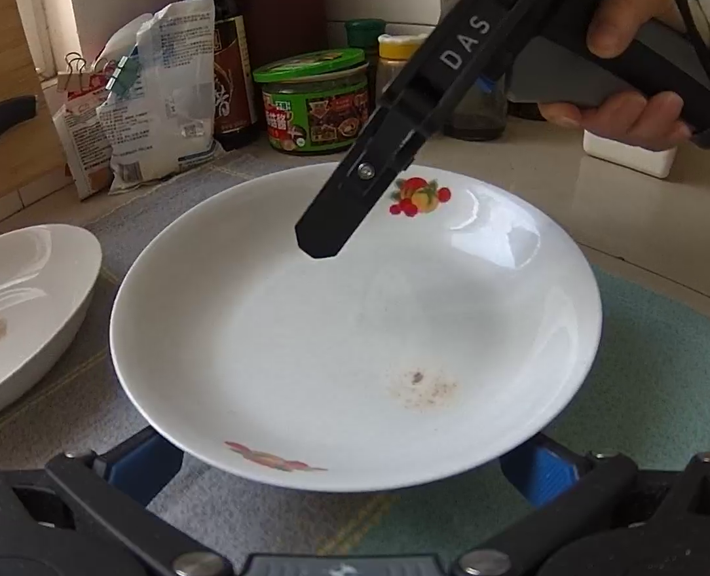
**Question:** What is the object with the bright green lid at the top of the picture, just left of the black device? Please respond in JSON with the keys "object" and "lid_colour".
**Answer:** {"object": "jar", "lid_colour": "green"}

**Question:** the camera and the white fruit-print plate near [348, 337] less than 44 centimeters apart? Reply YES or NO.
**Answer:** YES

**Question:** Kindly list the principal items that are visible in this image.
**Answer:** White dishes, black handheld device, hand, jars, packages, mats

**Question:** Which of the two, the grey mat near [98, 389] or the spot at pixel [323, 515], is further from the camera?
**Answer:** The grey mat near [98, 389]

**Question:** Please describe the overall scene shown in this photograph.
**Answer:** The photograph shows a kitchen-like counter on which a white dish with a fruit design rests upon grey and green cloth or matting. A person's hand holds a black, handheld gripper-like device over the dish, while another gripper's dark jaws with blue parts appear at the bottom edge. Packages, jars and a bottle-like item with a dark label stand in the background, and part of another white dish is visible at the left.

